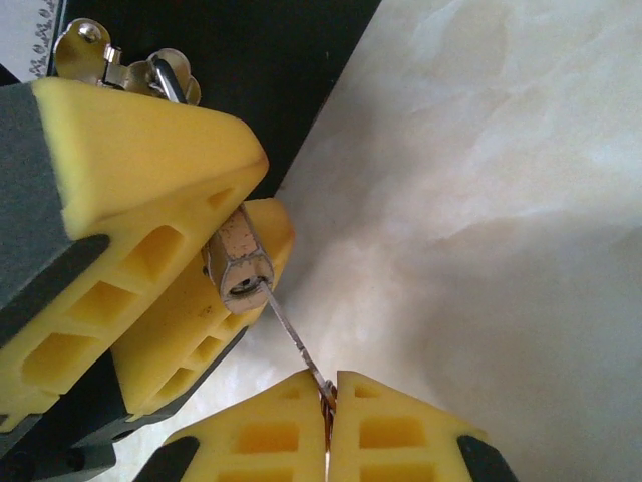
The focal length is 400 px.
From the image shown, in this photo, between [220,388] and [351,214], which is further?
[220,388]

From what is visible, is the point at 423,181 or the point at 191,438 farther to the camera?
the point at 423,181

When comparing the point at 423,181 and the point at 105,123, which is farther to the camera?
the point at 423,181

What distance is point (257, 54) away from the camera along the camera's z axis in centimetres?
12.7

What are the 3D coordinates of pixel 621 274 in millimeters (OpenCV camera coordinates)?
(54, 5, 71)

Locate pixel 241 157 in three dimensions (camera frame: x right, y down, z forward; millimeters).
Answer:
(-15, -17, 74)

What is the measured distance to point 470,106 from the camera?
0.100 metres

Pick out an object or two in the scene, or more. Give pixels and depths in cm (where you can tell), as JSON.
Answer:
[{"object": "key", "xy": [292, 336]}, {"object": "padlock", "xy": [236, 259], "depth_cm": 8.2}]

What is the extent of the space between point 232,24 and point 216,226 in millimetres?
74

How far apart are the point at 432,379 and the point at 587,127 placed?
6.6 cm

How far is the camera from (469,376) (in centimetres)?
9.1

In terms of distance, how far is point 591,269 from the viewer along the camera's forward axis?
75 millimetres

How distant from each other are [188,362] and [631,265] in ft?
0.321

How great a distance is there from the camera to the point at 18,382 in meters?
0.061

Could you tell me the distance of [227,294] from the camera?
0.284 feet

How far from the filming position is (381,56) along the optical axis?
0.129m

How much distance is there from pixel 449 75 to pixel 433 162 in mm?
24

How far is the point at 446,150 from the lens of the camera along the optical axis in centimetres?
10.4
